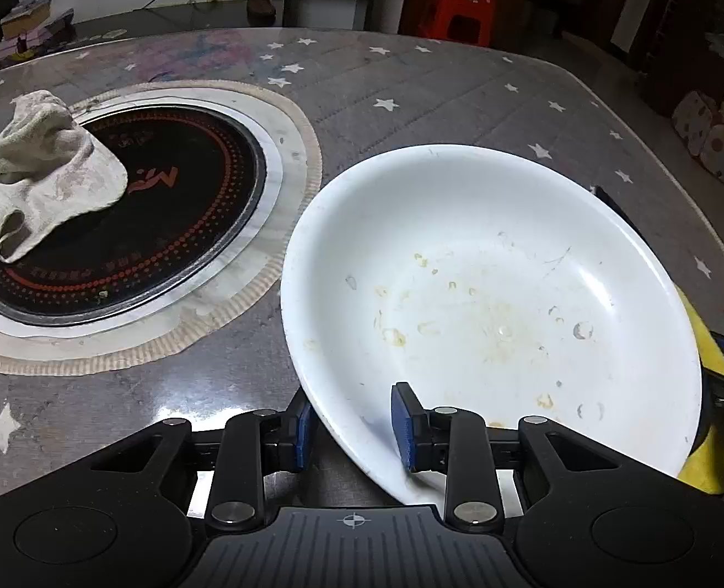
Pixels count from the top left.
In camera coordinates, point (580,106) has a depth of 44.1 centimeters.
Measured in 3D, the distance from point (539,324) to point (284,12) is 186.2 centimeters.
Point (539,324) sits 20.9 centimeters from the camera.
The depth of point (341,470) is 15.5 centimeters.
